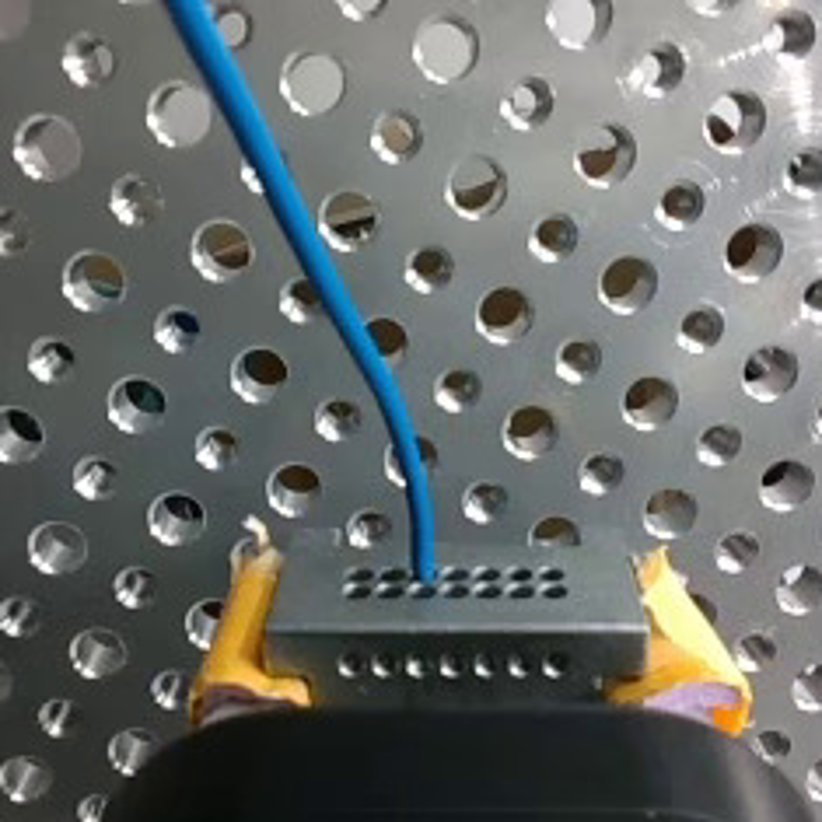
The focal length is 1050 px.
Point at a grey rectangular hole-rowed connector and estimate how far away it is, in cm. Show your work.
Pixel: (512, 634)
Edges: (271, 622), (645, 622)
Span in pixels = 645 - 271 = 374 px
Physical span ~ 4.0 cm
Distance = focal length * physical span / span in pixels = 1050 * 4.0 / 374 = 11.2 cm
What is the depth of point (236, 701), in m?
0.113
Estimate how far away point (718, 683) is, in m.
0.113
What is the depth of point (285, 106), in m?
0.155
